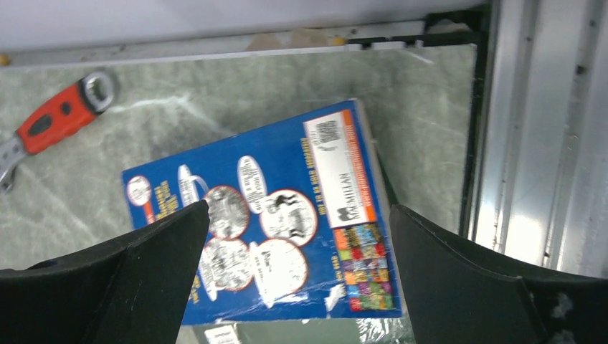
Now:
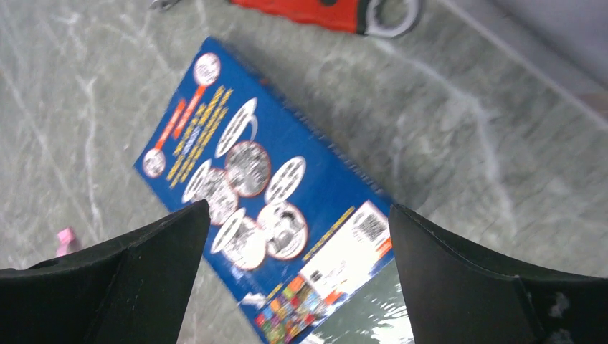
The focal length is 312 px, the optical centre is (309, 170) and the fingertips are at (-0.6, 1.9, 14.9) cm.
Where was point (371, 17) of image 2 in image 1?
[95, 100]
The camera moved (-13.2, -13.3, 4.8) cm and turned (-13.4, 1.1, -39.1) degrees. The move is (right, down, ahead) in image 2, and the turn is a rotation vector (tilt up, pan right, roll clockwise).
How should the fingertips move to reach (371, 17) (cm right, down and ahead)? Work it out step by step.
Match in image 1: (95, 100)
Lens distortion: small
With the camera's turn undone = (95, 100) rotated by (13.4, -1.1, 39.1) degrees = (188, -125)
Parallax in x = 188 - 371 = -183 px
Pixels from centre = 188 - 309 = -121 px
Depth = (focal length * move right - pixels from centre * move ahead) / parallax = (312 * (-13.2) - (-121) * 4.8) / (-183) = (-4118.4 - (-580.8)) / (-183) = -3537.6 / (-183) = 19.3 cm
Right of the camera = (x - centre x) * depth / focal length = (371 - 309) * 19.3 / 312 = 3.8 cm
Down from the camera = (y - centre y) * depth / focal length = (17 - 170) * 19.3 / 312 = -9.5 cm
From the fingertips = (right, down, depth) - fingertips = (3.8, -9.5, 19.3) - (-0.6, 1.9, 14.9) = (4.4, -11.4, 4.4) cm
Would closing now pinch that exact spot? no
